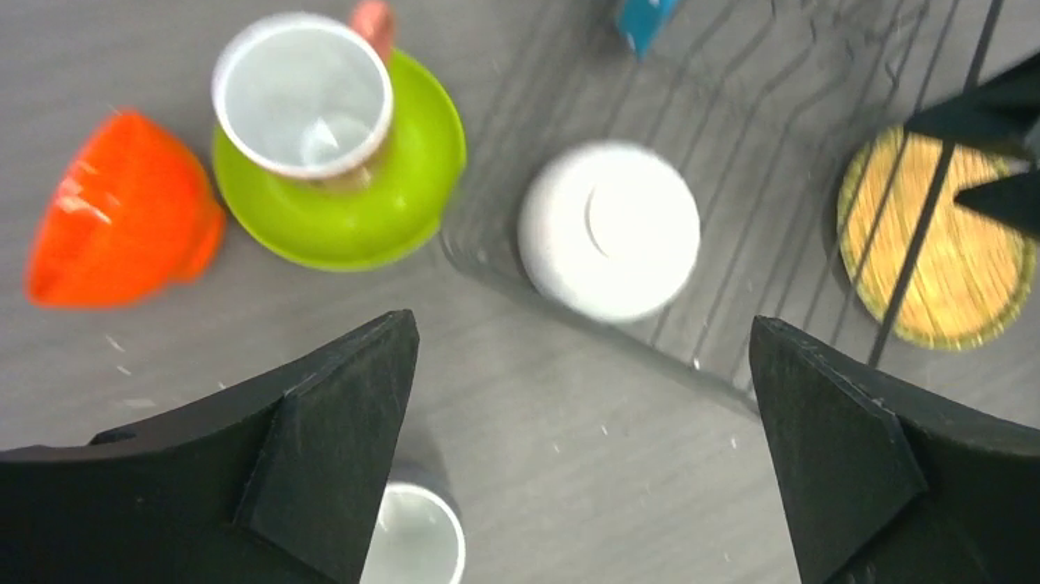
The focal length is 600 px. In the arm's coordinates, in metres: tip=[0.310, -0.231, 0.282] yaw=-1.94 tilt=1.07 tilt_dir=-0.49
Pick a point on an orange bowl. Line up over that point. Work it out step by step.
Orange bowl: pixel (124, 209)
Spot straight below the gripper: (498, 350)
Offset right in the image ~ -0.184 m
Offset up in the image ~ 0.062 m
Image right, in the arm's axes = (cos(yaw), sin(yaw)) = (cos(-1.94), sin(-1.94)) = (-0.361, -0.933)
Image up, in the arm's axes = (-sin(yaw), cos(yaw)) = (0.933, -0.361)
Move = offset right * image right + offset up * image up = -0.184 * (-0.361, -0.933) + 0.062 * (0.933, -0.361) = (0.124, 0.149) m
New position = tip + move = (0.310, -0.231) + (0.124, 0.149) = (0.434, -0.082) m
Distance to move = sqrt(0.124**2 + 0.149**2) = 0.194 m
Lined up to begin with (within 0.02 m)? 0.194 >= 0.02, so no
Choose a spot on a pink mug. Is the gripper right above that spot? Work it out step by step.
Pink mug: pixel (306, 95)
Spot straight below the gripper: (498, 350)
Offset right in the image ~ -0.115 m
Offset up in the image ~ 0.136 m
Image right, in the arm's axes = (cos(yaw), sin(yaw)) = (cos(-1.94), sin(-1.94)) = (-0.361, -0.933)
Image up, in the arm's axes = (-sin(yaw), cos(yaw)) = (0.933, -0.361)
Move = offset right * image right + offset up * image up = -0.115 * (-0.361, -0.933) + 0.136 * (0.933, -0.361) = (0.168, 0.058) m
New position = tip + move = (0.310, -0.231) + (0.168, 0.058) = (0.478, -0.173) m
Distance to move = sqrt(0.168**2 + 0.058**2) = 0.178 m
Lined up (within 0.02 m)? 0.178 >= 0.02, so no
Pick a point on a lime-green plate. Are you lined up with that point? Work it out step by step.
Lime-green plate: pixel (404, 188)
Spot straight below the gripper: (498, 350)
Offset right in the image ~ -0.064 m
Offset up in the image ~ 0.105 m
Image right, in the arm's axes = (cos(yaw), sin(yaw)) = (cos(-1.94), sin(-1.94)) = (-0.361, -0.933)
Image up, in the arm's axes = (-sin(yaw), cos(yaw)) = (0.933, -0.361)
Move = offset right * image right + offset up * image up = -0.064 * (-0.361, -0.933) + 0.105 * (0.933, -0.361) = (0.121, 0.022) m
New position = tip + move = (0.310, -0.231) + (0.121, 0.022) = (0.431, -0.209) m
Distance to move = sqrt(0.121**2 + 0.022**2) = 0.123 m
Lined up (within 0.02 m)? 0.123 >= 0.02, so no
